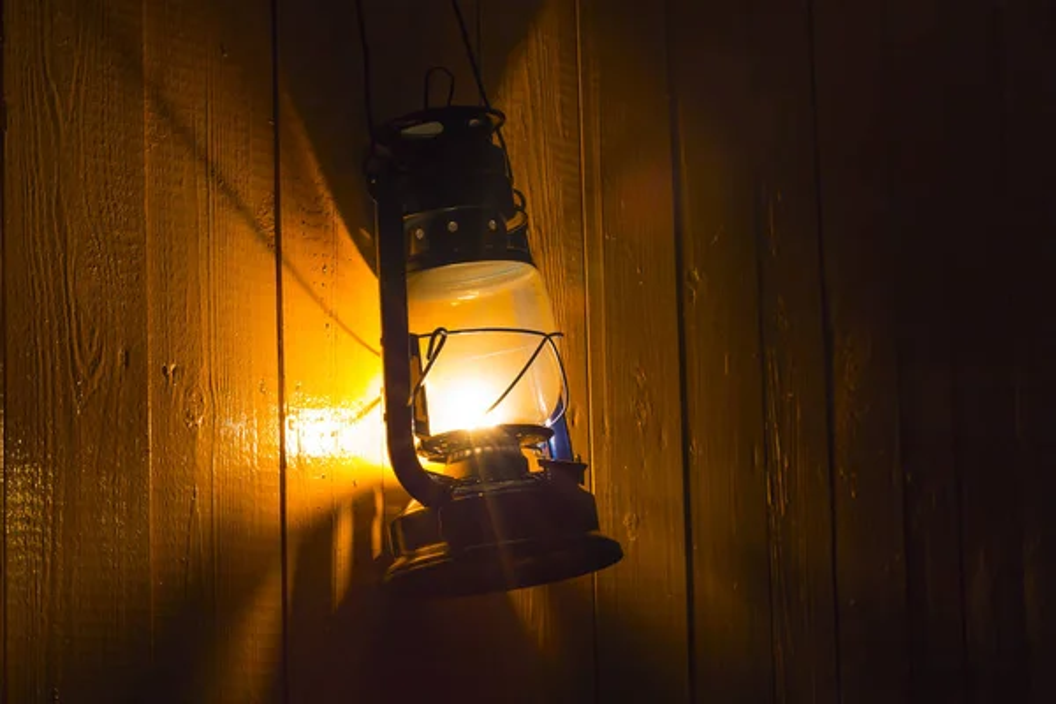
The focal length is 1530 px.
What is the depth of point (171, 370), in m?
0.828
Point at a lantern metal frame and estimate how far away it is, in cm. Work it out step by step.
Position in the image: (493, 465)
Edges: (426, 110), (500, 588)
Apparent size = sqrt((500 - 426)^2 + (588 - 110)^2) = 484 px
True size ≈ 25.3 cm
Depth = focal length * true size / apparent size = 1530 * 25.3 / 484 = 80.0 cm
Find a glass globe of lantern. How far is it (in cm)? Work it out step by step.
Position in the image: (486, 349)
Edges: (463, 263), (506, 423)
Apparent size = sqrt((506 - 463)^2 + (423 - 263)^2) = 166 px
True size ≈ 9.0 cm
Depth = focal length * true size / apparent size = 1530 * 9.0 / 166 = 83.0 cm
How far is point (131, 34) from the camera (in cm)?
83.0
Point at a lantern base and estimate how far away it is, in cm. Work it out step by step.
Position in the image: (500, 537)
Edges: (396, 558), (597, 518)
Apparent size = sqrt((597 - 396)^2 + (558 - 518)^2) = 205 px
True size ≈ 10.3 cm
Depth = focal length * true size / apparent size = 1530 * 10.3 / 205 = 76.9 cm
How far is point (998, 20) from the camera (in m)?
0.983
